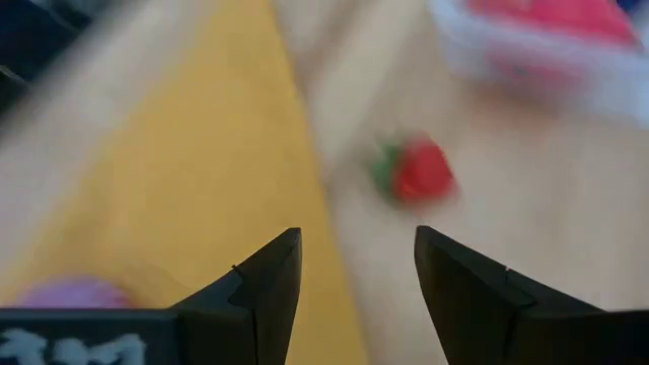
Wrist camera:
- Point <454, 101>: how much farther than point <254, 248>, in m? No need to be exact. Leave out the unit.
= 0.03
- Point <604, 124>: how much farther than point <466, 303>, in m? No need to be exact. Leave out the unit.
= 0.11
- Point <295, 74>: how much farther than point <161, 247>, in m? No need to be exact. Leave out the unit.
= 0.05
- Find out if point <268, 232> is farther than 0.1 meters from the camera
Return a boolean.
= True
